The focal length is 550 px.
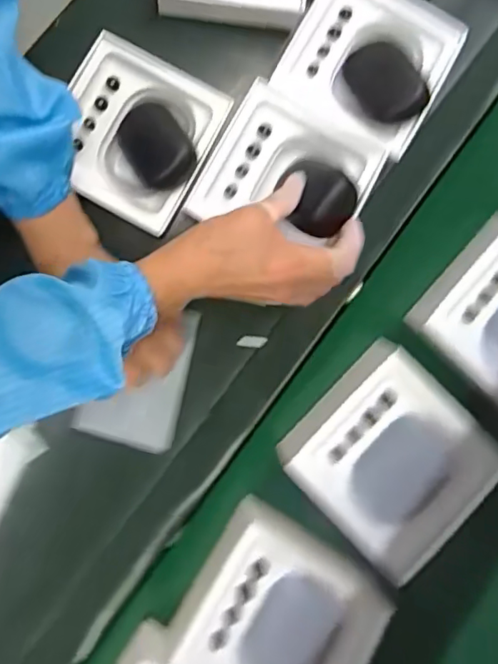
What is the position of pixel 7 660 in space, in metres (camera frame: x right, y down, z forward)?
(-0.210, 0.259, 0.543)

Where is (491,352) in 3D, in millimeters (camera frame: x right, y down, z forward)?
(209, 3, 536)

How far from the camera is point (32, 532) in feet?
1.733

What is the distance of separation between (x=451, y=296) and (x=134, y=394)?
11.81 inches

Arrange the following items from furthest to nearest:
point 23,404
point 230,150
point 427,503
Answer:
1. point 427,503
2. point 230,150
3. point 23,404

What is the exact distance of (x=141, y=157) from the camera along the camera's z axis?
453 millimetres

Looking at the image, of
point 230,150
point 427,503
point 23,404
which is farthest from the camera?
point 427,503

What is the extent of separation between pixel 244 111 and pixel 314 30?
0.343 feet

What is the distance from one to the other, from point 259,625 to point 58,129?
44.8 cm

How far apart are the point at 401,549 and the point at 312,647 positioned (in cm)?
11.0

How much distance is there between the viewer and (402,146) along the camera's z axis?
1.553 feet

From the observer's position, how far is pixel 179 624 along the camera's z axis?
1.759ft

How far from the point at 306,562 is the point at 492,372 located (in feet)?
0.749

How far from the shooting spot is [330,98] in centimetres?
47.5

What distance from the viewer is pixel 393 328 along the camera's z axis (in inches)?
23.20

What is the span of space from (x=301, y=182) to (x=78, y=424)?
298mm

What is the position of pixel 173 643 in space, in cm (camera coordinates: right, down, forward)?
(-6.7, 23.3, 53.1)

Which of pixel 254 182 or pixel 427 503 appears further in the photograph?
pixel 427 503

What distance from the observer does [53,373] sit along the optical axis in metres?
0.337

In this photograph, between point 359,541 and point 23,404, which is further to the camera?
point 359,541

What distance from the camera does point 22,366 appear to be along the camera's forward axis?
13.00 inches

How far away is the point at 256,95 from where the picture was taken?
45.2 centimetres
